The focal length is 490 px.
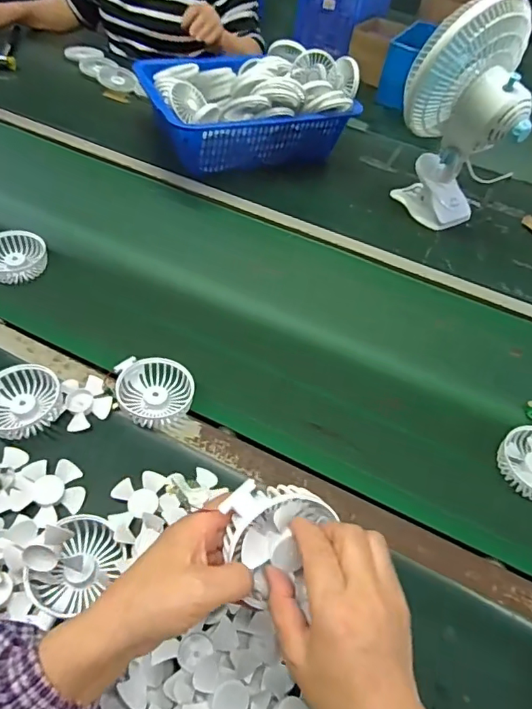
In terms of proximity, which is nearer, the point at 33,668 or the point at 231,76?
the point at 33,668

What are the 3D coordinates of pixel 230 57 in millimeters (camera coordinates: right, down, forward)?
(-80, -669, 1114)

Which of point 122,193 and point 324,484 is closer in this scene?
point 324,484

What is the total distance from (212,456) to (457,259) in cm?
56.9

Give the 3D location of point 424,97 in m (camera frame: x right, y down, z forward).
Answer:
(0.248, -0.403, 0.782)

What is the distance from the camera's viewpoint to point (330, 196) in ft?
3.211

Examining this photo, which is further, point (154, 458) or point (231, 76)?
point (231, 76)

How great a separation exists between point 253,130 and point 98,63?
0.590 m

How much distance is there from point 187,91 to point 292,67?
0.243m

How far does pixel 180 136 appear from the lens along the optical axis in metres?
0.879

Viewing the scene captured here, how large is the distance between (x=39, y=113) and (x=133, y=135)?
248mm

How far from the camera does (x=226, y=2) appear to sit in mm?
1241

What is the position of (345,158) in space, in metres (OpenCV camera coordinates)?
(0.176, -0.435, 1.104)

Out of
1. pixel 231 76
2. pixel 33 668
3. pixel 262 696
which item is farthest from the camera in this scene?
pixel 231 76

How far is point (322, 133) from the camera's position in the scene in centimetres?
96.6

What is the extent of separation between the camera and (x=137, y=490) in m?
0.521

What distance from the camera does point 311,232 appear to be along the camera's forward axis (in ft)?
2.848

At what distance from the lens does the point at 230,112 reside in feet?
2.903

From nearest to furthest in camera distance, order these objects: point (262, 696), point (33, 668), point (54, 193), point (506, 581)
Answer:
point (33, 668)
point (262, 696)
point (506, 581)
point (54, 193)

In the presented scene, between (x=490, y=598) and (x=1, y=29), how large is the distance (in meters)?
1.671

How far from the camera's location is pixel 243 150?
0.937m

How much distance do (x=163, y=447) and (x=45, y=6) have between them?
4.666 feet

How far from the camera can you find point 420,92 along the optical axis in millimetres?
778
